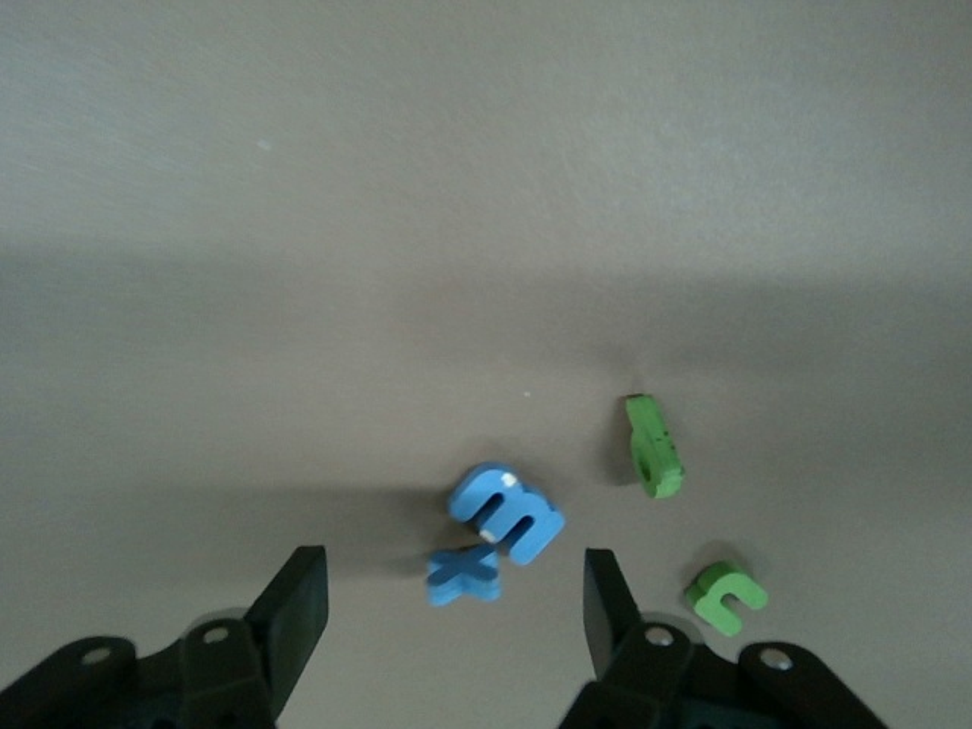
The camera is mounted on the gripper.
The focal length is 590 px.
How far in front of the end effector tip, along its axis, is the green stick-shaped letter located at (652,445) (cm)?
About 2.9 cm.
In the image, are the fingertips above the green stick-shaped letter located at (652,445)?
No.
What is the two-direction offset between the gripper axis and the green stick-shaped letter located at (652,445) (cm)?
Right: 6.2 cm; up: 3.6 cm.
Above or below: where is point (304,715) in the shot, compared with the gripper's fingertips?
Below.
